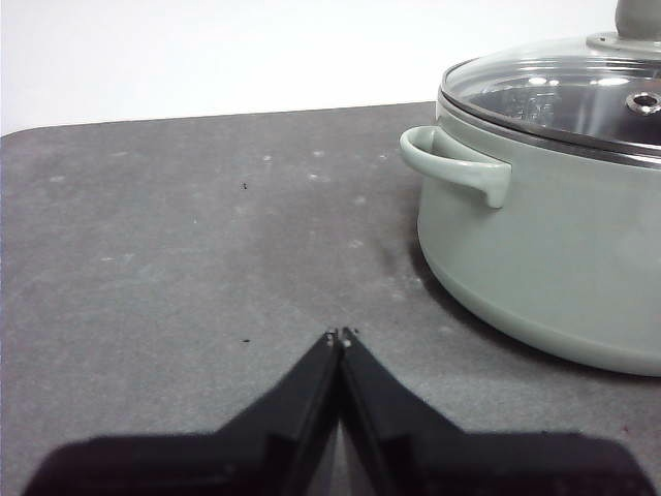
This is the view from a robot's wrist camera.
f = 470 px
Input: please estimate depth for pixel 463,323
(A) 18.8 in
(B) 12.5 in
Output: (B) 12.5 in
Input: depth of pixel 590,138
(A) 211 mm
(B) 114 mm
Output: (A) 211 mm
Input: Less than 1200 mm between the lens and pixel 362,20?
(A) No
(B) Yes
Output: (B) Yes
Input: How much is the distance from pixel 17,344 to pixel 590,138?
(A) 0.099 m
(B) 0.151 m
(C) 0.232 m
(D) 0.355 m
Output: (D) 0.355 m
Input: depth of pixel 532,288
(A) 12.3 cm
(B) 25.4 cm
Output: (B) 25.4 cm
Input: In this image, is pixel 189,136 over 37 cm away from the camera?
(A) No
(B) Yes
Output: (B) Yes
